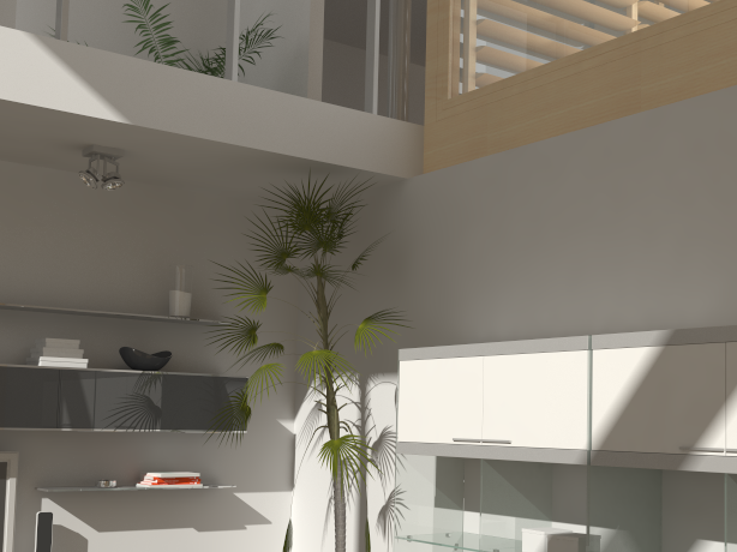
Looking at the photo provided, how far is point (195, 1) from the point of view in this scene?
7524 mm

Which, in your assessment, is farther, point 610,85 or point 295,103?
point 295,103

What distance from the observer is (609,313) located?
433 centimetres

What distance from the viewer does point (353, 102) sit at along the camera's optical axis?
11.5 meters

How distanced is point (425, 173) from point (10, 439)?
2.51 meters

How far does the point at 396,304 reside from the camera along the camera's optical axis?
5.60 meters

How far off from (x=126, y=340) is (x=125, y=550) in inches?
44.1

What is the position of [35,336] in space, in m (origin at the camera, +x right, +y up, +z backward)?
(-1.69, -0.31, -5.58)

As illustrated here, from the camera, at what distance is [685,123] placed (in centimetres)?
409

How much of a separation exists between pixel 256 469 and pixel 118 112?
7.71ft

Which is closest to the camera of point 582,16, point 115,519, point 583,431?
point 583,431

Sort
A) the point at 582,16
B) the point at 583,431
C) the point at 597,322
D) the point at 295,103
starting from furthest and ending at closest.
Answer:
the point at 295,103
the point at 582,16
the point at 597,322
the point at 583,431

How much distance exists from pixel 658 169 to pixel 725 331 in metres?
1.03

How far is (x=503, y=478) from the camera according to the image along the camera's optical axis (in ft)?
14.2

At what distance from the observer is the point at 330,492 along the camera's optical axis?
5.95 meters

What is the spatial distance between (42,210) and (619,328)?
3.09 m

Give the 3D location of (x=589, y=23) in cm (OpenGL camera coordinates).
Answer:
(99, 112, -475)

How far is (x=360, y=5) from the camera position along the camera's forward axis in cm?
1042

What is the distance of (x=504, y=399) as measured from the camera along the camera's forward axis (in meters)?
4.21

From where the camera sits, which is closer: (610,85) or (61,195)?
(610,85)

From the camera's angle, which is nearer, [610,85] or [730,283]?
[730,283]

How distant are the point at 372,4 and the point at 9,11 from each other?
1.85m

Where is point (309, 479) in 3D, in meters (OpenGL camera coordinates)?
(-0.34, -1.18, -6.16)
